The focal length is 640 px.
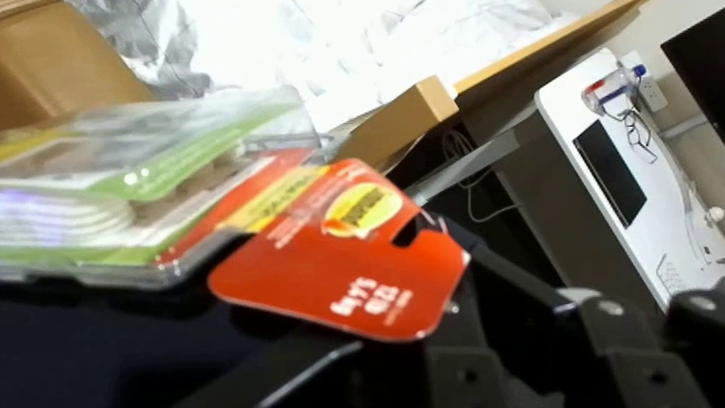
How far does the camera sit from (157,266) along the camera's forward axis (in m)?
0.136

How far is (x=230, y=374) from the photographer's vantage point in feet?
0.345

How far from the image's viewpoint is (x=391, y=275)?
5.14 inches

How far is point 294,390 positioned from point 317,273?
0.034 m

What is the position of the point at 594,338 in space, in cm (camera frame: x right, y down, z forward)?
(4.2, 2.4, 11.6)

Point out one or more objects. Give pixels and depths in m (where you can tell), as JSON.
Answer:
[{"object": "red card", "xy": [341, 273], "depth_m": 0.131}, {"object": "package", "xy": [96, 199]}, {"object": "blister pack", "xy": [45, 211]}]

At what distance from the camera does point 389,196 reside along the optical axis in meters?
0.160

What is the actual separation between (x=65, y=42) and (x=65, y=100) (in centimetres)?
8.6

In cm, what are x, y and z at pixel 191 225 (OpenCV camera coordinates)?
(-4.0, 0.5, 14.7)

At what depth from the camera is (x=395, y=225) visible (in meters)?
0.148

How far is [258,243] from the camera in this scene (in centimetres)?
14.2

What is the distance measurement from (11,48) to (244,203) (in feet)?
2.247

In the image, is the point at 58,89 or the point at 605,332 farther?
the point at 58,89

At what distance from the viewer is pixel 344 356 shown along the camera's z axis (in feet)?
0.366

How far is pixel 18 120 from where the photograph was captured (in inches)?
28.04

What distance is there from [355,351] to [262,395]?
0.021m
